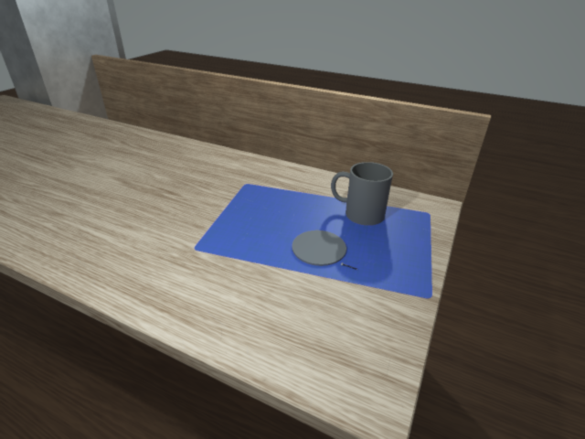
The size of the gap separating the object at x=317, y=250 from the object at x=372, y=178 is 6 centimetres.
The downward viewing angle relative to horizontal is 35 degrees.
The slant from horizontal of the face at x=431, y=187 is 90 degrees.
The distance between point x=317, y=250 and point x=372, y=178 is 20 centimetres.
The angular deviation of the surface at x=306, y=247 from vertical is 90 degrees.
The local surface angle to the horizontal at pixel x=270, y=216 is 0 degrees.
